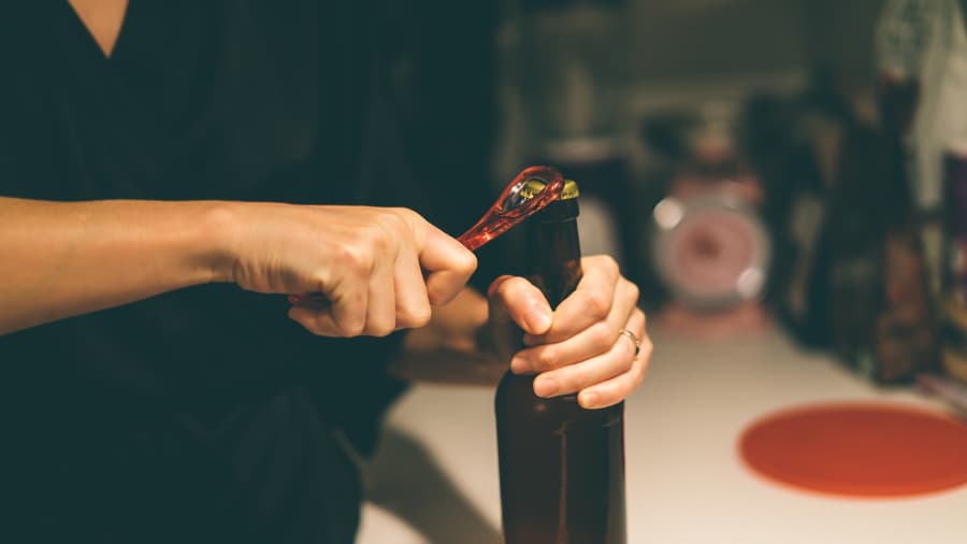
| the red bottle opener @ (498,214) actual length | 160 millimeters. |
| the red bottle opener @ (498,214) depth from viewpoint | 800 millimeters. |
